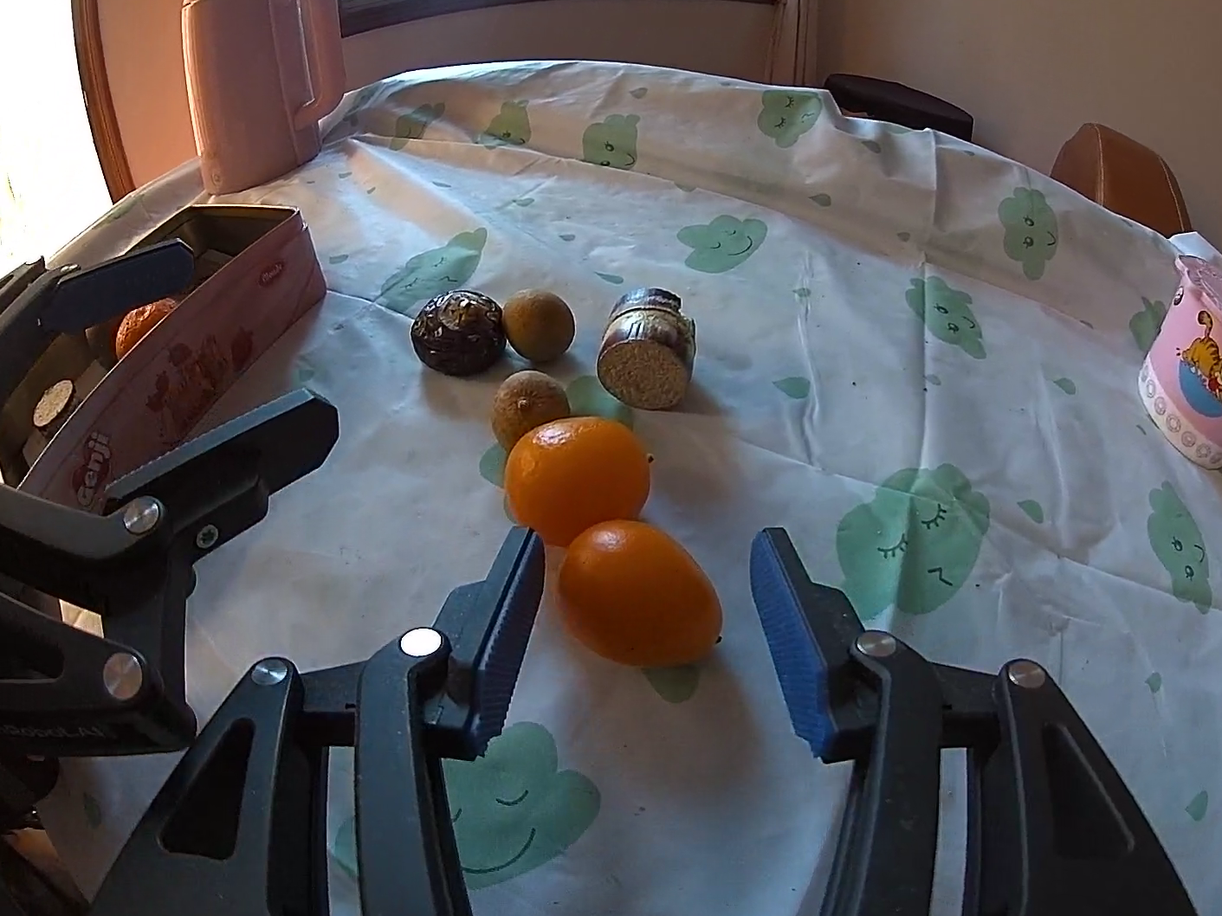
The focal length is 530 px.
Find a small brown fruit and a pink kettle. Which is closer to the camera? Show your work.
Small brown fruit: at (529, 401), depth ≈ 15.6 cm
Pink kettle: at (264, 49), depth ≈ 29.9 cm
Depths: 15.6 < 29.9
Answer: small brown fruit
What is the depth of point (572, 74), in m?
0.358
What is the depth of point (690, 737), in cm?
10.8
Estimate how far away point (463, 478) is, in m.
0.160
